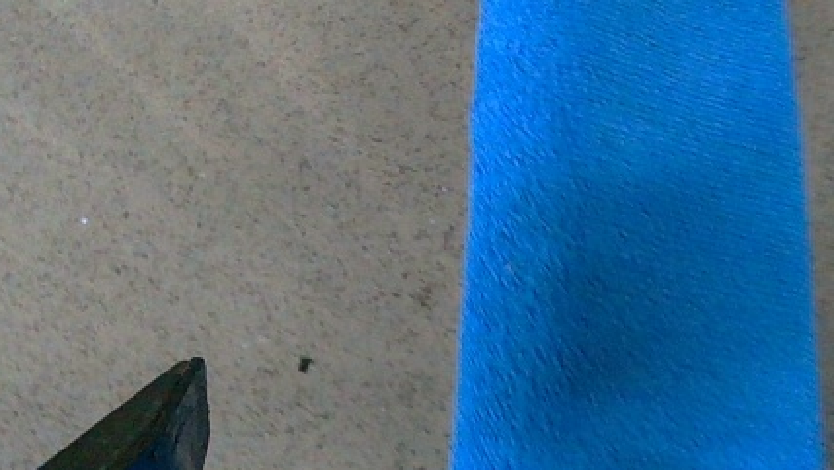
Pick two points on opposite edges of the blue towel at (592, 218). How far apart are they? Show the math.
True size ≈ 8.8 cm
Edge pixels: (470, 218), (805, 218)
Size in the image = 805 − 470 = 335 px
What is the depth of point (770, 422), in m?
0.180
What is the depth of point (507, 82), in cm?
21.1
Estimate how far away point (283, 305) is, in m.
0.384
